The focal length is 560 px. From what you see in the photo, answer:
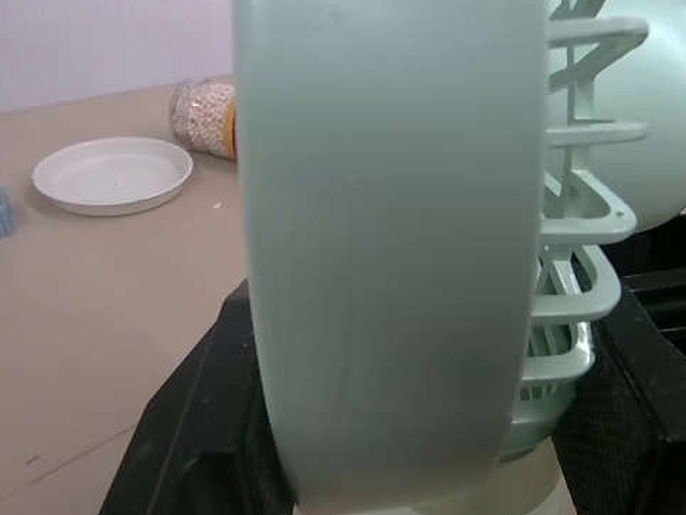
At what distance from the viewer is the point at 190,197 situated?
1.493 ft

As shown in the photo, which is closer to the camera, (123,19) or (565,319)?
(565,319)

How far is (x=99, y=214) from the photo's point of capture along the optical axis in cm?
42.3

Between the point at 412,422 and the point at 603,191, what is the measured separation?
0.04 meters

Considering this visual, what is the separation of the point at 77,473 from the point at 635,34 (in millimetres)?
265

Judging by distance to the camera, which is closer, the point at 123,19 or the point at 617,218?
the point at 617,218

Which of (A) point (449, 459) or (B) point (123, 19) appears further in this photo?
(B) point (123, 19)

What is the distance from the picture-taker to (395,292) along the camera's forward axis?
0.06 meters

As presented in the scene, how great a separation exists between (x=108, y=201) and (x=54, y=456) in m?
0.23

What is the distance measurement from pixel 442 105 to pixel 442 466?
1.60 inches

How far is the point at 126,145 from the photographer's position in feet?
1.68

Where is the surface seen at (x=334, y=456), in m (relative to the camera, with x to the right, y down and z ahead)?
(-0.001, 0.022, 0.062)

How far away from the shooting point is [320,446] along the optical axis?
0.201 ft

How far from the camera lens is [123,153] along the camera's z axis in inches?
20.09

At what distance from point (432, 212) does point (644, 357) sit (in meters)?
0.03

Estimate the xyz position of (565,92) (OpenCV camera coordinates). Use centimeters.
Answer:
(2.8, -2.1, 6.7)

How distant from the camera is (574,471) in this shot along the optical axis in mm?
72

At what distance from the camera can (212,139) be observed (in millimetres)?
472

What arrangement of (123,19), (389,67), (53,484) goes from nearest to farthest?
(389,67), (53,484), (123,19)

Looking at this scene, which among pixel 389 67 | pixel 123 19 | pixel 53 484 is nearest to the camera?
pixel 389 67

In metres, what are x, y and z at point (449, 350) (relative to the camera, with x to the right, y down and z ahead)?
(0.011, 0.009, 0.056)

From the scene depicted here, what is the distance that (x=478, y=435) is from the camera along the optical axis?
6.1 cm

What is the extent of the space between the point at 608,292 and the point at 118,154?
512 mm
